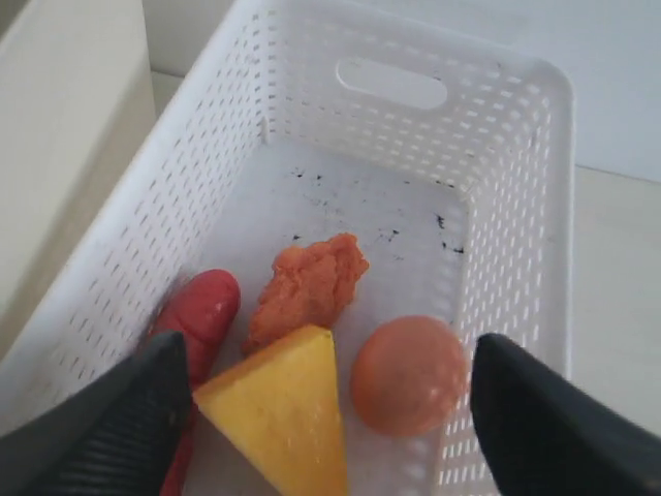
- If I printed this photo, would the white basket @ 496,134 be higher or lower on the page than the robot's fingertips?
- higher
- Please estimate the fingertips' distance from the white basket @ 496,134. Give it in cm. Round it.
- 17 centimeters
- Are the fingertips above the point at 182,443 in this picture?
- yes
